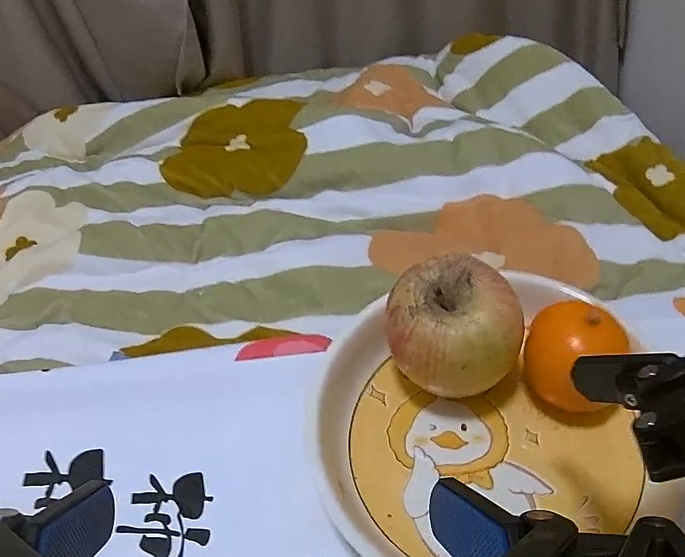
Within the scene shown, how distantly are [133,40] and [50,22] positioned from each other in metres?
0.249

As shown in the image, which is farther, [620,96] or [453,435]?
[620,96]

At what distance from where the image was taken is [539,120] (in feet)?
2.935

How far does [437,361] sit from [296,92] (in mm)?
930

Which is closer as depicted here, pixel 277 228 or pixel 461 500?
pixel 461 500

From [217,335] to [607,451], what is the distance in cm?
45.4

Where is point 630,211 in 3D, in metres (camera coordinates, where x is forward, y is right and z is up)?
(0.687, 0.419, 0.111)

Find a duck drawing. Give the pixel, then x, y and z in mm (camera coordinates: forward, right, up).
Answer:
[452, 444], at (257, 58, -82)

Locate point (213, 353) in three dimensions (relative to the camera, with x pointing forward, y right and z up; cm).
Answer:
(33.6, -8.4, -4.8)

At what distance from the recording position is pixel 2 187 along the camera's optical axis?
90.3cm

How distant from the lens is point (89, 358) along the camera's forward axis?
58.6 centimetres

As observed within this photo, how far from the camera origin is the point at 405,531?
223 mm

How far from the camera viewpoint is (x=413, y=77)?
1054mm

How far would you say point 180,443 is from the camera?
0.903ft

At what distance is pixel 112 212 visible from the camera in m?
0.775

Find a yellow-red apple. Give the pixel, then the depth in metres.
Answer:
(454,325), 0.244 metres

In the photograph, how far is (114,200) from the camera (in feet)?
2.627

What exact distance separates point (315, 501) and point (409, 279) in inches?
4.72
